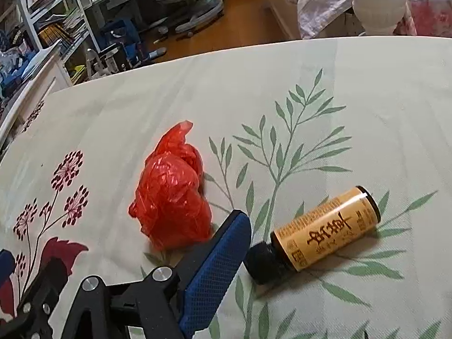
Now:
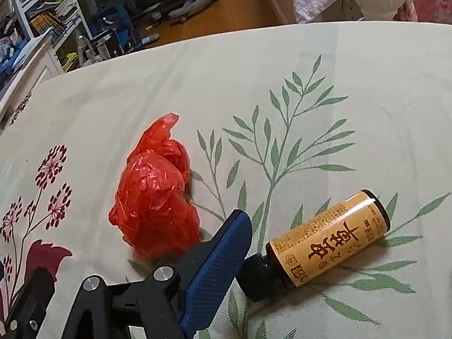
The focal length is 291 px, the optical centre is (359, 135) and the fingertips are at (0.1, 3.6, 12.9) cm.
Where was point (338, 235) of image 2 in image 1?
[333, 224]
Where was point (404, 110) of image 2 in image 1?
[397, 117]
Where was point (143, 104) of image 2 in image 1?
[156, 113]
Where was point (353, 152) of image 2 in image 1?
[350, 155]
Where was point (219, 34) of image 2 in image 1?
[225, 50]
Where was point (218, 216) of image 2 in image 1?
[227, 211]
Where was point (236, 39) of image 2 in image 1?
[241, 54]
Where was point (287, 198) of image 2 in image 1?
[290, 196]
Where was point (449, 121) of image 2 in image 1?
[439, 126]
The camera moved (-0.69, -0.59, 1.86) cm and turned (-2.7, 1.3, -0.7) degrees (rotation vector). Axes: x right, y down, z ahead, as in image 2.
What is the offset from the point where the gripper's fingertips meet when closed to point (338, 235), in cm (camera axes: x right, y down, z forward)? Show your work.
Match in image 1: (333, 224)
Lens distortion: small
Corrected for the turn = (333, 224) rotated by (2.7, -1.3, 0.7) degrees = (326, 209)
Shift in y = 209 − 235 = -26 px
Pixels from centre = 209 − 135 = 74 px
Depth = (focal length × move down − pixels from centre × move ahead) ÷ shift = (291 × (-0.59) − 74 × 1.86) ÷ (-26) = (-171.69 − 137.64) ÷ (-26) = -309.33 ÷ (-26) = 11.9 cm
Right of the camera ≈ -0.9 cm
Down from the camera ≈ 4.3 cm
Offset = (right, down, depth) − fingertips = (-0.9, 4.3, 11.9) − (0.1, 3.6, 12.9) = (-1.0, 0.7, -1.0) cm
Is that point where the fingertips would close? yes
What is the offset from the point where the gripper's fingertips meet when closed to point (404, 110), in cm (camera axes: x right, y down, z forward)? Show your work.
Match in image 1: (397, 117)
Lens distortion: small
Corrected for the turn = (397, 117) rotated by (2.7, -1.3, 0.7) degrees = (391, 104)
Shift in x = 391 − 404 = -13 px
Pixels from centre = 391 − 359 = 32 px
Depth = (focal length × move right − pixels from centre × move ahead) ÷ shift = (291 × (-0.69) − 32 × 1.86) ÷ (-13) = (-200.79 − 59.52) ÷ (-13) = -260.31 ÷ (-13) = 20.0 cm
Right of the camera = (x − centre x) × depth ÷ focal length = (404 − 359) × 20.0 ÷ 291 = 3.1 cm
Down from the camera = (y − centre y) × depth ÷ focal length = (110 − 135) × 20.0 ÷ 291 = -1.7 cm
Offset = (right, down, depth) − fingertips = (3.1, -1.7, 20.0) − (0.1, 3.6, 12.9) = (3.0, -5.3, 7.1) cm
Is that point where the fingertips would close? no
